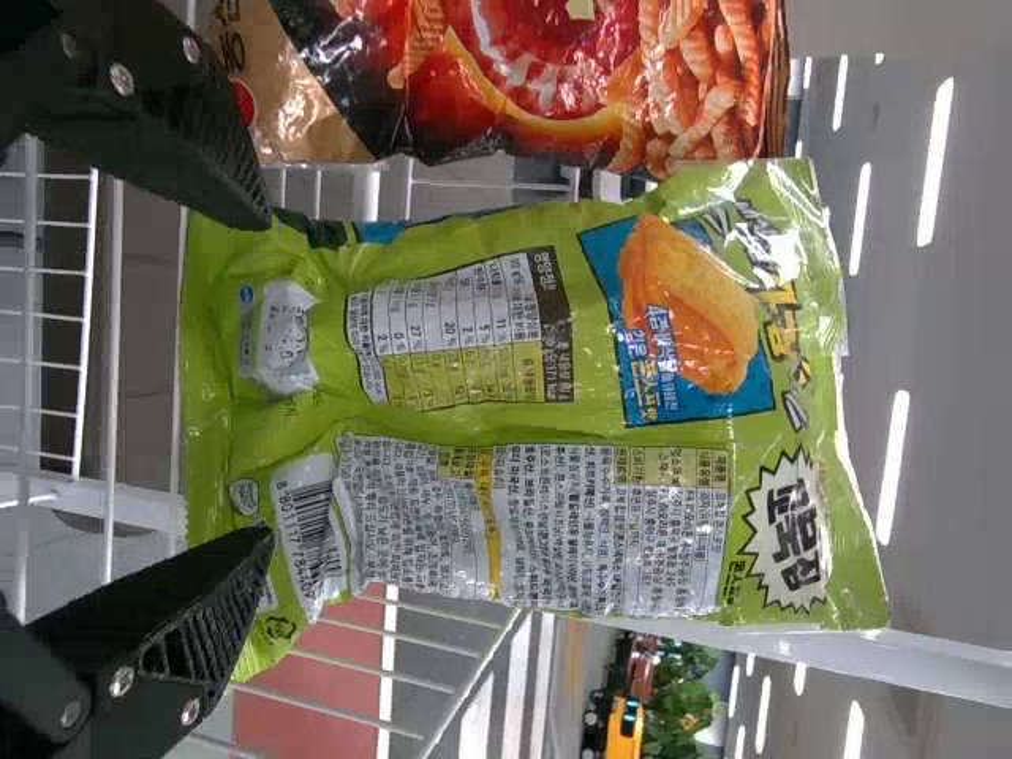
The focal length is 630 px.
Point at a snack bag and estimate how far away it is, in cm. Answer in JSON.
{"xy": [563, 407], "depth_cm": 19.8}
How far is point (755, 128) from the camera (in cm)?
21.6
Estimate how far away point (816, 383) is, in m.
0.215
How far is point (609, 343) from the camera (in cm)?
19.7
